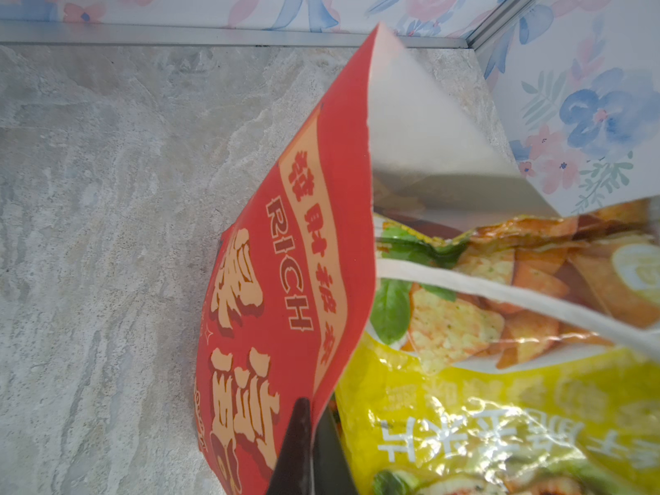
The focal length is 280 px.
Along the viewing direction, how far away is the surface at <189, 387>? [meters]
0.268 meters.
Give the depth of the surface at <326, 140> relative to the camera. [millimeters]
85 millimeters.
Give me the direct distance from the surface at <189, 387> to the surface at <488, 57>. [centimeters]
88.3 centimeters.
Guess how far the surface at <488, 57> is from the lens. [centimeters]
70.1 centimeters.
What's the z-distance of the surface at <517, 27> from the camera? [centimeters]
64.3 centimeters.
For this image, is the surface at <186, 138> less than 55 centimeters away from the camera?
Yes.
